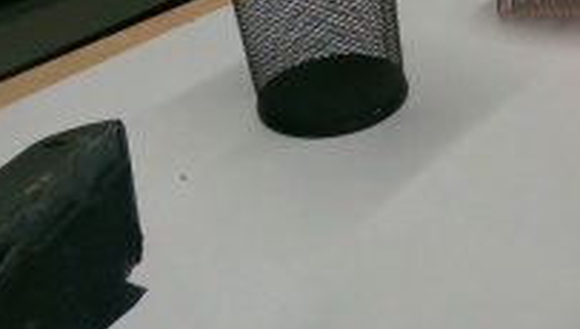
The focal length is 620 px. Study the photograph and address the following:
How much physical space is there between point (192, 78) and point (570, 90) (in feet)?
0.755

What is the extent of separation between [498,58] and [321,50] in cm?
12.4

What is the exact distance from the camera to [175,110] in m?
0.377

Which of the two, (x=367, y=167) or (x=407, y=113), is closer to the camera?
(x=367, y=167)

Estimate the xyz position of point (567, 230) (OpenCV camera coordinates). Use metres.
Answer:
(0.105, 0.025, 0.224)

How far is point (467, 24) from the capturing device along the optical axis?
402 millimetres

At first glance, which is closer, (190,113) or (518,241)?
(518,241)

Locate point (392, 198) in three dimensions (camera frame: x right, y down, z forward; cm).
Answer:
(4.5, 1.5, 26.3)

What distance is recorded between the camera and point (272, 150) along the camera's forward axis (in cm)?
31.6

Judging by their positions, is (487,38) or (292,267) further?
(487,38)

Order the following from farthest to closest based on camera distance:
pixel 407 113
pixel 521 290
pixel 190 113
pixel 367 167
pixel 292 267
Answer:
1. pixel 190 113
2. pixel 407 113
3. pixel 367 167
4. pixel 292 267
5. pixel 521 290

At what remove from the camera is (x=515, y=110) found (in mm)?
303

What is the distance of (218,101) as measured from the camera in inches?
14.70

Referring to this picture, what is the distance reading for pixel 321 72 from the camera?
11.69 inches

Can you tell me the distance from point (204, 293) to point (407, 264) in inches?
3.03

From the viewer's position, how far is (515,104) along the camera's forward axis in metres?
0.307

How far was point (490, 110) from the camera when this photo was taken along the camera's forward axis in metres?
0.308

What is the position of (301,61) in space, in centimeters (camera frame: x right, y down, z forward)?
(0.6, -4.8, 29.5)

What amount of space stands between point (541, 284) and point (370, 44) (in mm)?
143

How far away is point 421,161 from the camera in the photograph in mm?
282

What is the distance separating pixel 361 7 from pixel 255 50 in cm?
5.6

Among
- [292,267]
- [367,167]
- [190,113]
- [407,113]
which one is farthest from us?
[190,113]
